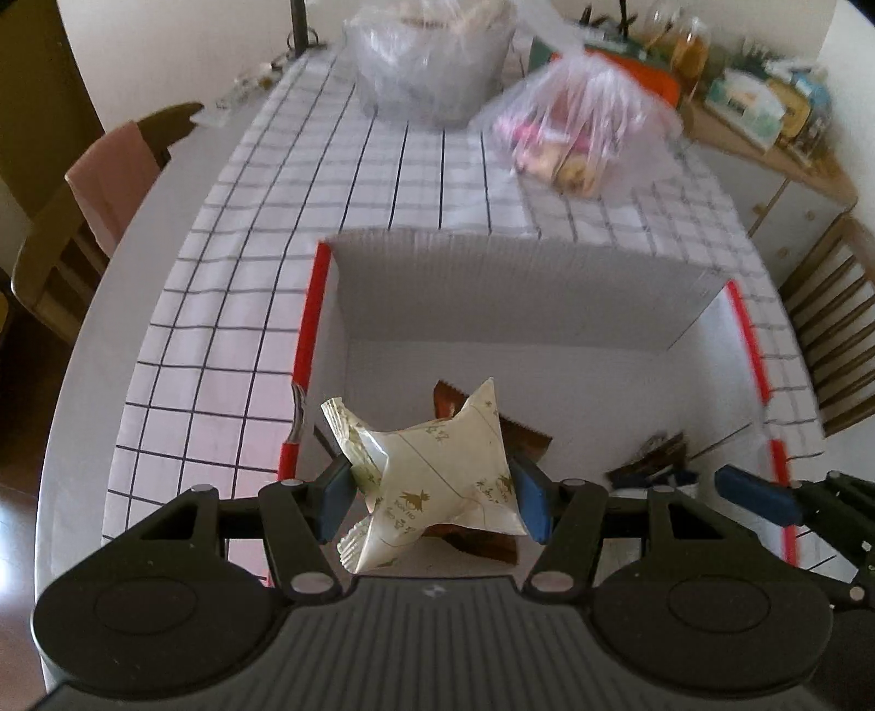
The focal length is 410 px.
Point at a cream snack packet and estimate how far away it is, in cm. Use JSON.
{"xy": [432, 481], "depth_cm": 12.6}
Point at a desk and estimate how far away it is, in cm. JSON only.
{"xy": [245, 273], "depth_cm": 32.9}
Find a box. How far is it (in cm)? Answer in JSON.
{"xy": [492, 284], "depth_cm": 24.8}
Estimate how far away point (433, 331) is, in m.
0.29
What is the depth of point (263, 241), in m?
0.35
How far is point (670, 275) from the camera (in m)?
0.23
